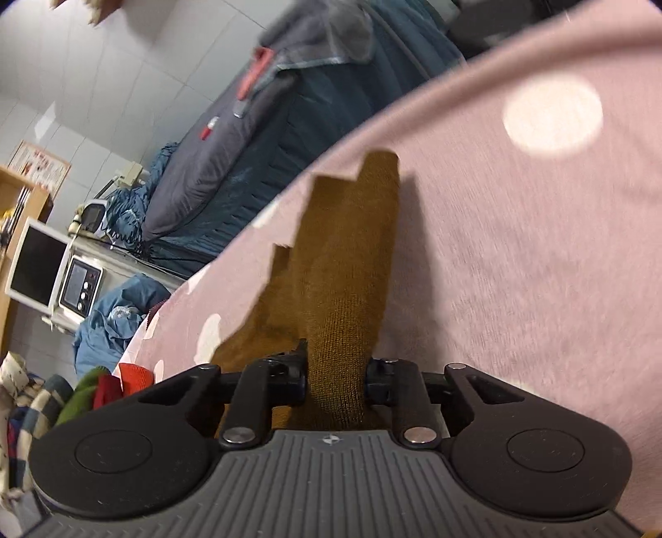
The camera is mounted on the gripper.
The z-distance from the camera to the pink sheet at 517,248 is 147 mm.
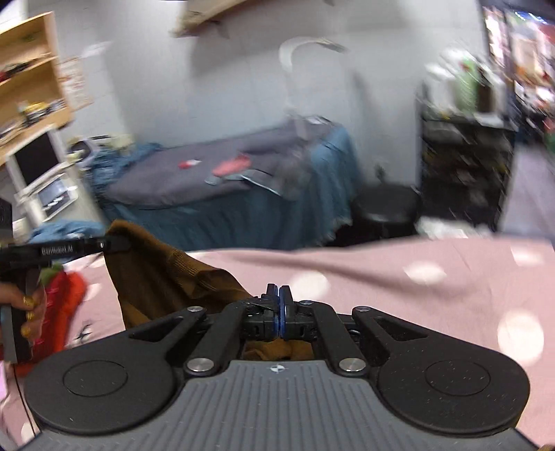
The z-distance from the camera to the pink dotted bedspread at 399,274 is 366 mm.
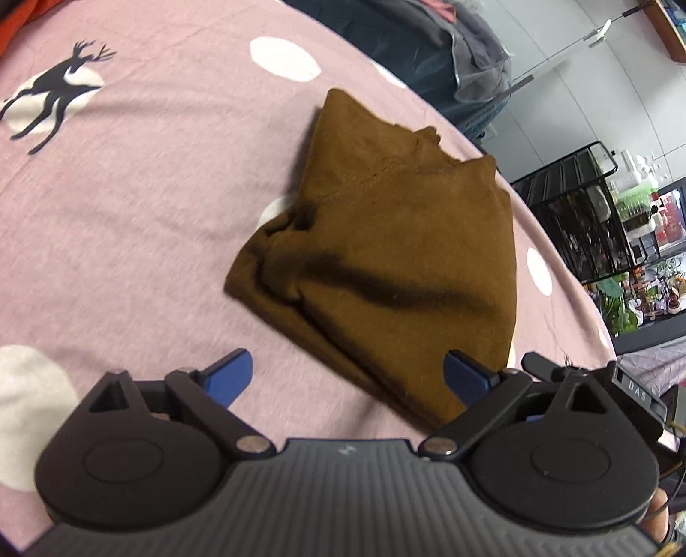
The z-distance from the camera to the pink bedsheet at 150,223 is 144 mm.
